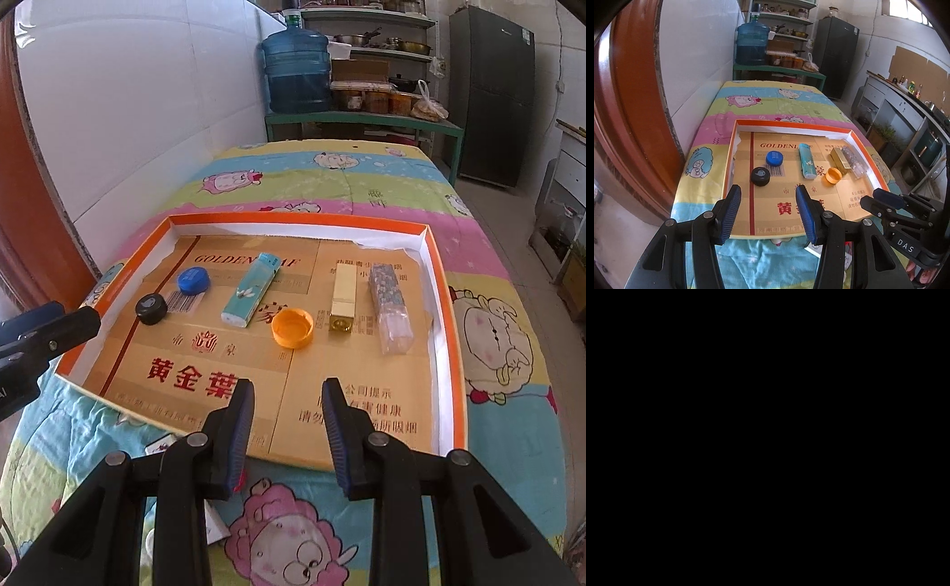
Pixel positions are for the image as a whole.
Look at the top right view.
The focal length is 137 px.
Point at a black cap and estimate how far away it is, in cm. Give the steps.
Pixel: (760, 176)
Edges: (750, 176), (770, 176)
Size in pixels = 770 - 750 = 20 px
Actual size ≈ 3.0 cm
Depth = focal length × actual size / size in pixels = 137 × 3.0 / 20 = 20.6 cm
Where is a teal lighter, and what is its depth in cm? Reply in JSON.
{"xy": [807, 163], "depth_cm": 23.6}
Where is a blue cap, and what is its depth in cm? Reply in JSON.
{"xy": [774, 158], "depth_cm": 23.6}
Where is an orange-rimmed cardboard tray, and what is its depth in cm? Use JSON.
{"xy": [794, 124], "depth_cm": 30.4}
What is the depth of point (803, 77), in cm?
219.6
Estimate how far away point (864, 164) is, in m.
0.267
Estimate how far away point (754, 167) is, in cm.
23.2
